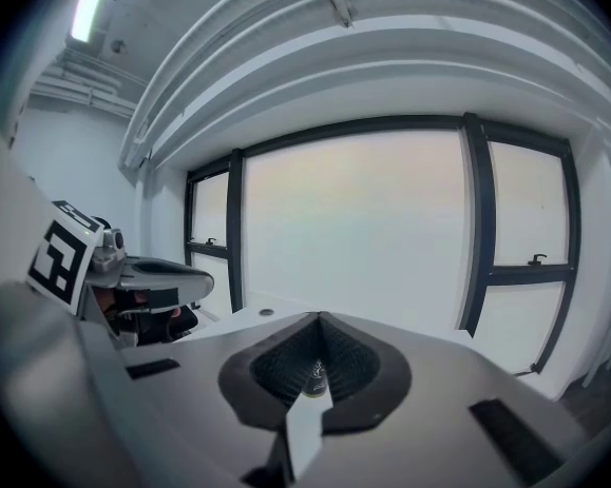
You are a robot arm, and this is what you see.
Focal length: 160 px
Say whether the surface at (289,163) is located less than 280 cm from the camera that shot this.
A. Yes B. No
A
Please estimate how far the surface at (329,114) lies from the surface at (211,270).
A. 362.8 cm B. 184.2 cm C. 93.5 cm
B
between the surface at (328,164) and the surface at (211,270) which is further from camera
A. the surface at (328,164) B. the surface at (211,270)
B
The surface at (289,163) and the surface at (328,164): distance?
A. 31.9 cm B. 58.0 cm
A
